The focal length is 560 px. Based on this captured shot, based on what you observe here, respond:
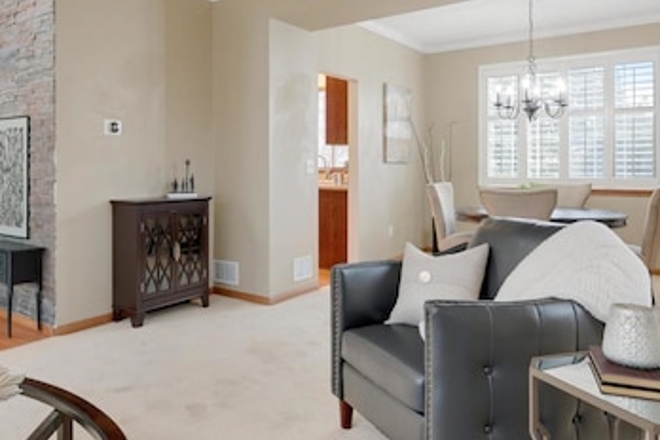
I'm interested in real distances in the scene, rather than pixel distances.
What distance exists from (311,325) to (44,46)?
8.88 ft

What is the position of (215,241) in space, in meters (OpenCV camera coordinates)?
(-1.02, 0.19, 4.90)

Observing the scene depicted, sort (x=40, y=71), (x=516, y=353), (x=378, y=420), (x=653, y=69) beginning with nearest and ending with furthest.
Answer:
(x=516, y=353) → (x=378, y=420) → (x=40, y=71) → (x=653, y=69)

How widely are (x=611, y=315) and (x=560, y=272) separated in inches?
18.5

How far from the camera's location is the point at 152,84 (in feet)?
13.8

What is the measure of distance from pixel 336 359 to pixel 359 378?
0.16 metres

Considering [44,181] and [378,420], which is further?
[44,181]

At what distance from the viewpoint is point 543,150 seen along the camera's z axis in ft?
23.6

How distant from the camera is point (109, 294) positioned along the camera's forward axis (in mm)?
4003

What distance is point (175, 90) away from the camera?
14.5 ft

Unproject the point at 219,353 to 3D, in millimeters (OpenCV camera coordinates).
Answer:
(-688, 801, 3438)

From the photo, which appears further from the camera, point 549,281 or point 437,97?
point 437,97

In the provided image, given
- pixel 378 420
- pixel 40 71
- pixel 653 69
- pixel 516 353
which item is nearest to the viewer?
pixel 516 353

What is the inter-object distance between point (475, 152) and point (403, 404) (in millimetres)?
5834

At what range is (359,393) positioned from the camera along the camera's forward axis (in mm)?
2404

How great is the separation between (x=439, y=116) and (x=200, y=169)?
402cm

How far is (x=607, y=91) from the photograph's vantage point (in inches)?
268

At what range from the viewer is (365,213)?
635cm

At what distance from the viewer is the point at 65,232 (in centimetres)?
364

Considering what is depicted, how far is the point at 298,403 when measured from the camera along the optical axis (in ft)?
9.23

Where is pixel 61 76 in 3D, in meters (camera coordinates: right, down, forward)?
(-1.82, -0.97, 3.51)

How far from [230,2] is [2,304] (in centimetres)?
308
